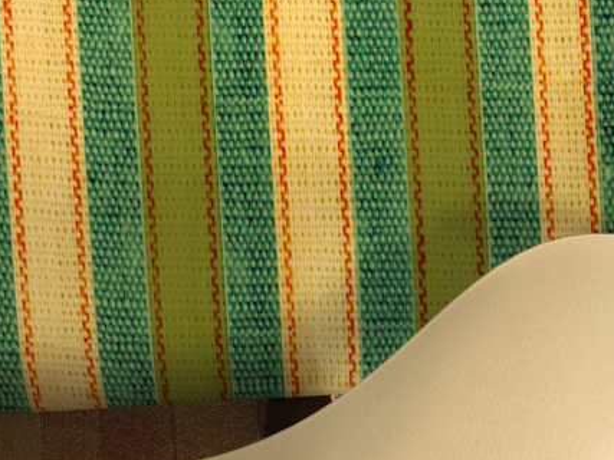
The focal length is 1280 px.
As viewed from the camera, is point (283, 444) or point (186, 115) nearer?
point (283, 444)

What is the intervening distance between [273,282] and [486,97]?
0.21 meters

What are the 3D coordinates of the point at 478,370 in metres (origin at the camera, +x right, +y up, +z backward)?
(0.09, -0.07, -0.66)

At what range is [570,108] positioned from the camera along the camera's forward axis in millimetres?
928

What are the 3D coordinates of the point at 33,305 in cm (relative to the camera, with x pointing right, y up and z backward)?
(-20, -5, -93)

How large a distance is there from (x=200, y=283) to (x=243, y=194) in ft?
0.24

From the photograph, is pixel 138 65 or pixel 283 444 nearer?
pixel 283 444

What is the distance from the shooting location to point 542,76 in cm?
93

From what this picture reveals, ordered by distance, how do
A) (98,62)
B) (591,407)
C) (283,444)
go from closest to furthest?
(591,407) → (283,444) → (98,62)

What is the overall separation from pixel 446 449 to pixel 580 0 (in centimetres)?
44

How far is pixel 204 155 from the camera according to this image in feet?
3.03

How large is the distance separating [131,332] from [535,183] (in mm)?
314

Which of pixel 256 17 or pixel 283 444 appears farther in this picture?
pixel 256 17

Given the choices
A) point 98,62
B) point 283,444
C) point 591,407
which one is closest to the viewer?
point 591,407

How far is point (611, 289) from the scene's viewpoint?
73 centimetres

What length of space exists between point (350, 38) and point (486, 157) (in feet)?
0.43

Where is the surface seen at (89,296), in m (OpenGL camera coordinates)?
(-0.16, -0.05, -0.93)

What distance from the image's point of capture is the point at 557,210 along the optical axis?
93cm

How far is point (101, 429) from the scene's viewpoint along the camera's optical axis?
1.27 metres

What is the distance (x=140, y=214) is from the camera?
3.03ft

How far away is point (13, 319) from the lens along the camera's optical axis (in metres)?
0.93

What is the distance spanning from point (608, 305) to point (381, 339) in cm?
25

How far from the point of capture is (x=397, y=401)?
675mm
